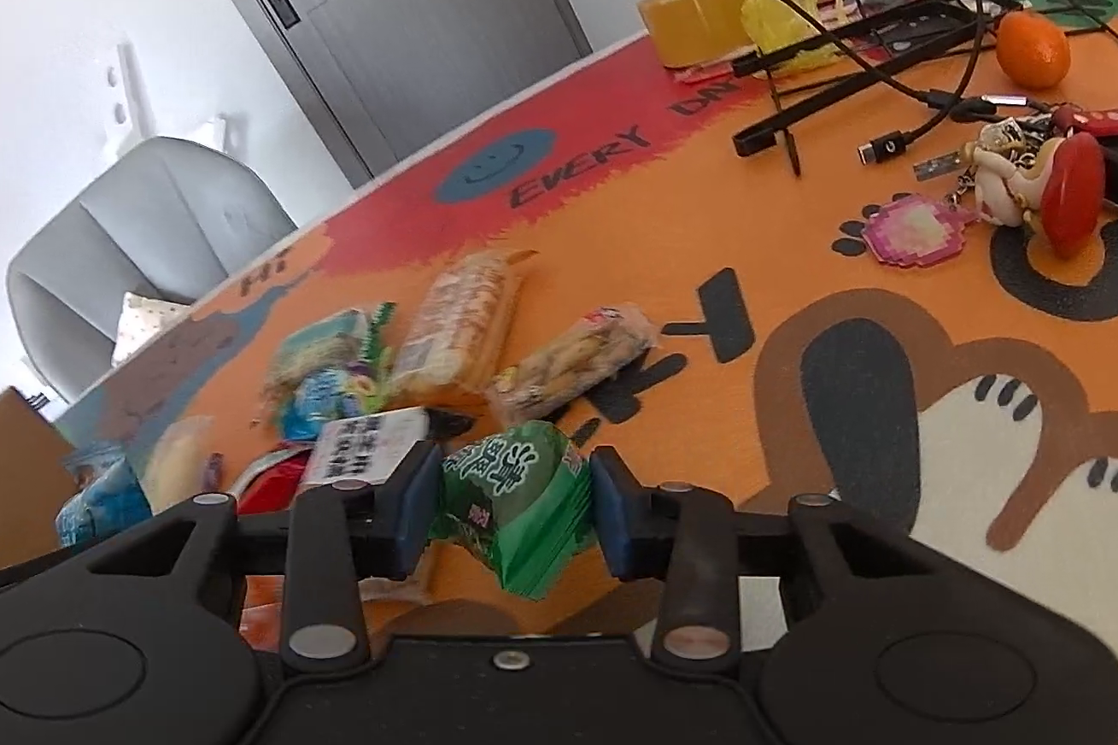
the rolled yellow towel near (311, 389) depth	Not in frame.
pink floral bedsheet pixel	Not found.
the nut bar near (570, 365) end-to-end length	6.5 cm.
